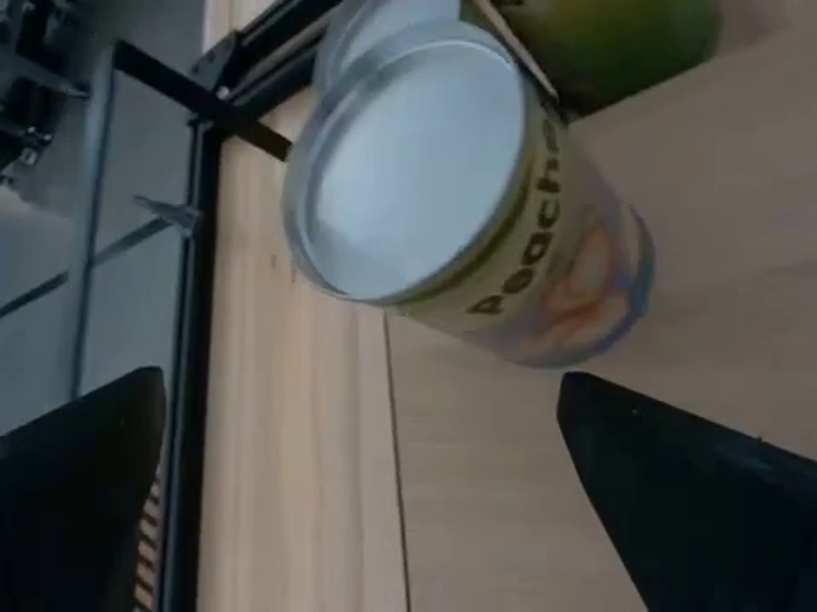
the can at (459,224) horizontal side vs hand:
right
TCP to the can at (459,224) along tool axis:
15 millimetres
